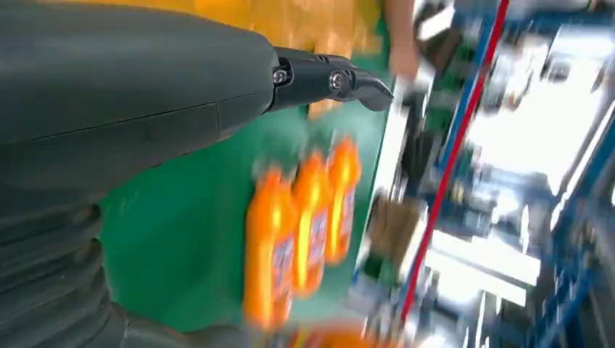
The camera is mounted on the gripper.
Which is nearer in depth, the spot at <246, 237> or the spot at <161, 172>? the spot at <161, 172>
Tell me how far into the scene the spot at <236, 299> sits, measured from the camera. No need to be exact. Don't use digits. fifty centimetres
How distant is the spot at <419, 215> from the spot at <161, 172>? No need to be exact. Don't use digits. eighty-eight centimetres
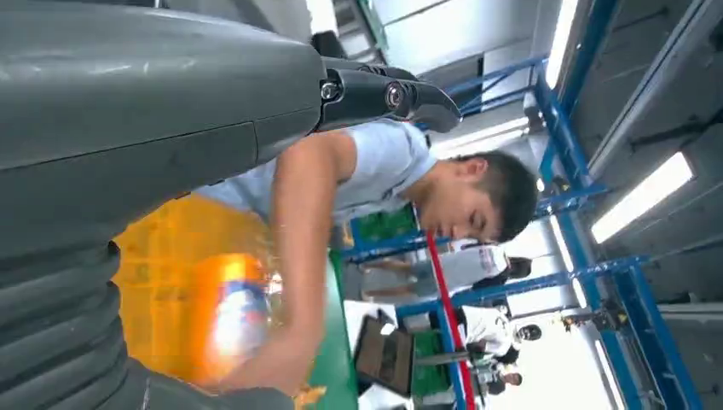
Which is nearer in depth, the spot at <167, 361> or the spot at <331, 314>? the spot at <167, 361>
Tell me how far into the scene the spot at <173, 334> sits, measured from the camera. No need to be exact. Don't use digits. thirty-nine centimetres
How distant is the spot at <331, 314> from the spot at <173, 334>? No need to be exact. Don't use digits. forty-one centimetres
